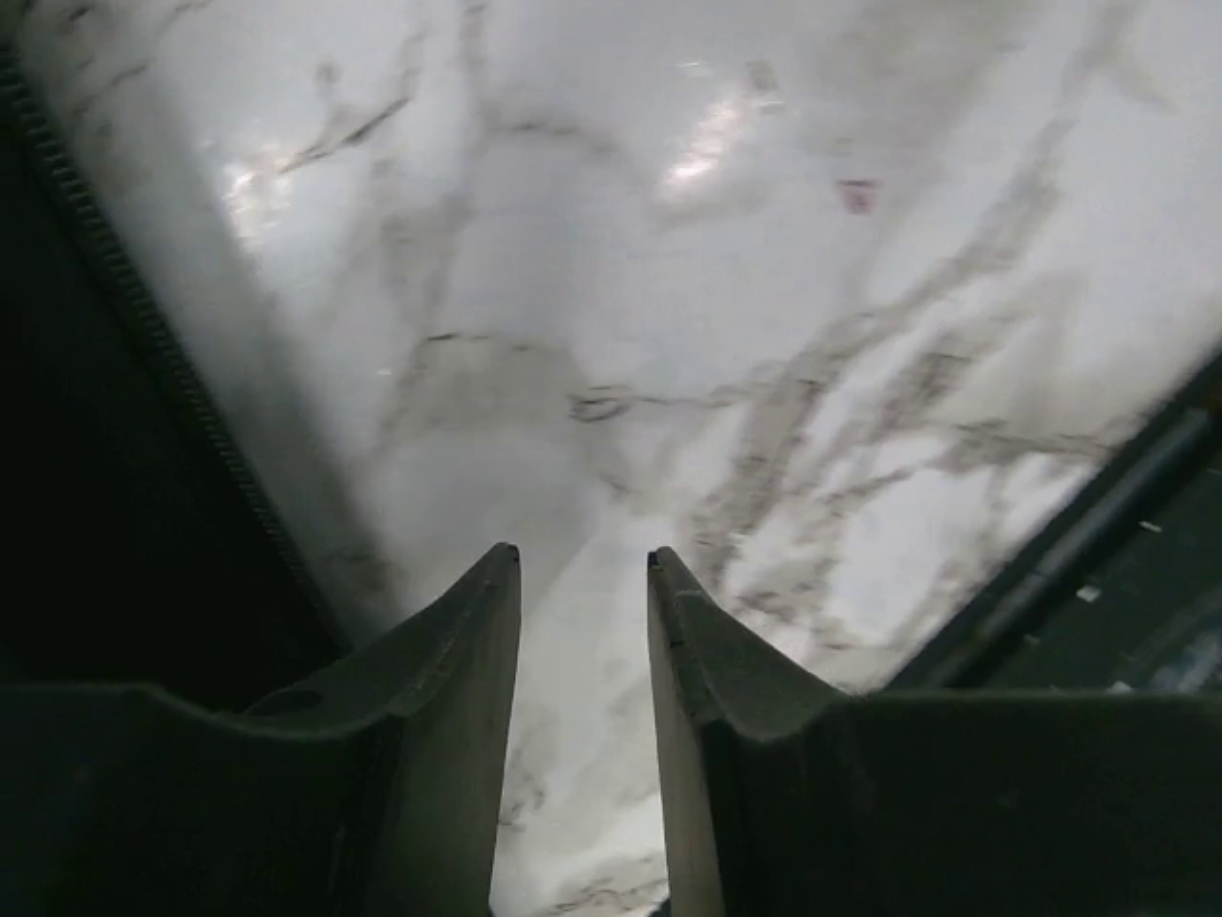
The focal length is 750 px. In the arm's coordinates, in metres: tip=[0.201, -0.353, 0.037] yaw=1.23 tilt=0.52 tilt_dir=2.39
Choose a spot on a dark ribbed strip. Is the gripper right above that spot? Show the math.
Dark ribbed strip: at (117, 476)
Where the gripper would land: (565, 511)
Gap right in the image: about -0.086 m
Gap up in the image: about 0.019 m
Image right, in the arm's axes = (cos(yaw), sin(yaw)) = (cos(1.23), sin(1.23)) = (0.334, 0.942)
Image up, in the arm's axes = (-sin(yaw), cos(yaw)) = (-0.942, 0.334)
Move = gap right * image right + gap up * image up = -0.086 * (0.334, 0.942) + 0.019 * (-0.942, 0.334) = (-0.047, -0.075) m
New position = tip + move = (0.201, -0.353) + (-0.047, -0.075) = (0.154, -0.428) m
Distance to move = sqrt((-0.047)^2 + (-0.075)^2) = 0.089 m
Lined up (within 0.02 m)? 0.089 >= 0.02, so no
